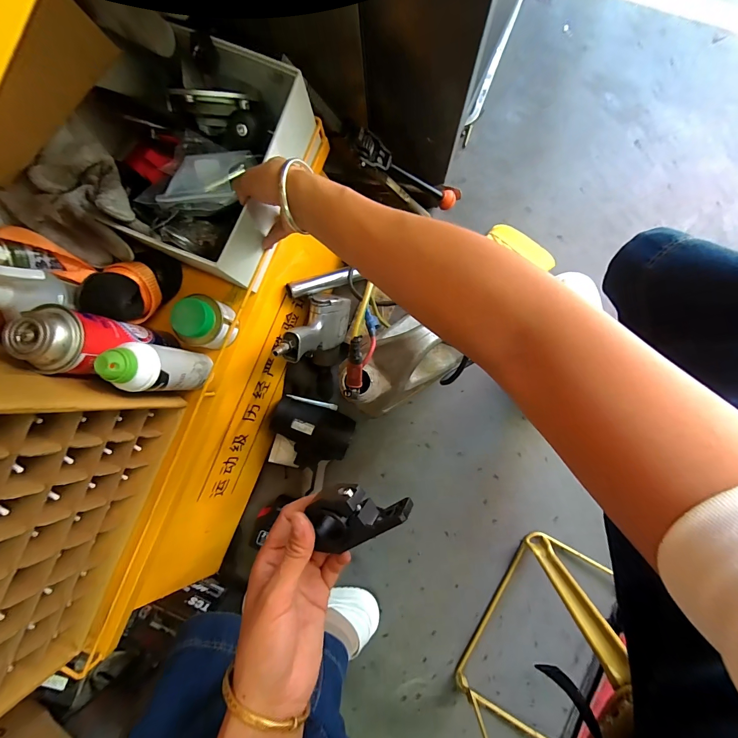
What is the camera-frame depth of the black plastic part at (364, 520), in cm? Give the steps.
Opposite edges: (314, 544), (413, 502)
True span parallel to the image plane ≈ 7.4 cm
Span in the image = √((413 − 314)² + (544 − 502)²) = 108 px
Focal length ≈ 340 px
Distance = focal length × true span / span in the image = 340 × 7.4 / 108 = 23.3 cm
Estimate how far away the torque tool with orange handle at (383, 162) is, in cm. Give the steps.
Opposite edges: (354, 139), (454, 205)
True span parallel to the image plane ≈ 19.6 cm
Span in the image = √((454 − 354)² + (205 − 139)²) = 120 px
Distance = focal length × true span / span in the image = 340 × 19.6 / 120 = 55.5 cm
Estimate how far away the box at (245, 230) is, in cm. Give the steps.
Opposite edges: (275, 60), (172, 257)
True span parallel to the image plane ≈ 27.5 cm
Span in the image = √((275 − 172)² + (257 − 60)²) = 222 px
Distance = focal length × true span / span in the image = 340 × 27.5 / 222 = 42.1 cm
